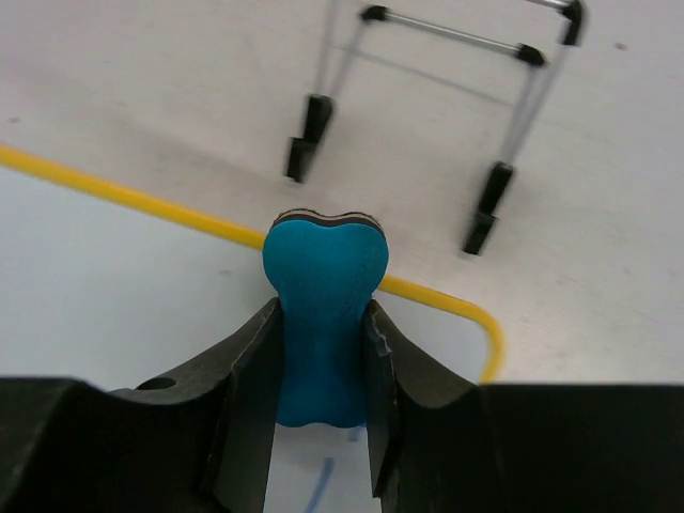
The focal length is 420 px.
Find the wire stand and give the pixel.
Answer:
(486, 208)

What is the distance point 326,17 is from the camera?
14.39 inches

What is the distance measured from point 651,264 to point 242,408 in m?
0.331

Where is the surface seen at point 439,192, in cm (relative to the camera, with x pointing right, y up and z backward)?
(7.6, 5.5, -32.7)

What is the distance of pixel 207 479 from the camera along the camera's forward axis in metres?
0.065

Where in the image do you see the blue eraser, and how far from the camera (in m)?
(324,321), 0.127 m

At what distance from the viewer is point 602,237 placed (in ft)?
1.008

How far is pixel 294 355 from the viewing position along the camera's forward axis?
0.426 ft

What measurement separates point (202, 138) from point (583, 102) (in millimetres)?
313

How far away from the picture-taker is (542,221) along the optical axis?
31.5 centimetres

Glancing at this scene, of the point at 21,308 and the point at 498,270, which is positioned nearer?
the point at 498,270

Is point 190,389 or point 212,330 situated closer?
point 190,389

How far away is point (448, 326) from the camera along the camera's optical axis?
31.0cm

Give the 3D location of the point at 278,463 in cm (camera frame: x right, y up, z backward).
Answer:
(-4.7, -14.8, -30.8)

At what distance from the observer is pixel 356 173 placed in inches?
13.31

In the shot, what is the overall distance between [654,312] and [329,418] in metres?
0.277

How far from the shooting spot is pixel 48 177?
14.61 inches

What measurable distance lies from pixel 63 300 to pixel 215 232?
143mm

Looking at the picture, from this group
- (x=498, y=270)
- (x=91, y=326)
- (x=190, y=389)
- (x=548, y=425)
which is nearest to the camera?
(x=548, y=425)
